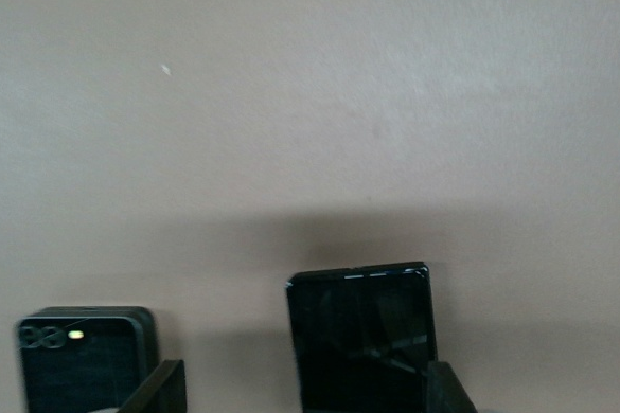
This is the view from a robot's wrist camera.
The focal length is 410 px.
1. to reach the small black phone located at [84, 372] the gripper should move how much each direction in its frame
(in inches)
You'd move 4.8 inches left, 1.0 inches down and 1.9 inches forward.
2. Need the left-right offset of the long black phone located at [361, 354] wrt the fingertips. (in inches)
Around 1.0 inches right.
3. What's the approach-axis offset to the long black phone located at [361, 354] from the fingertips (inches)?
The long black phone located at [361, 354] is 1.5 inches ahead.
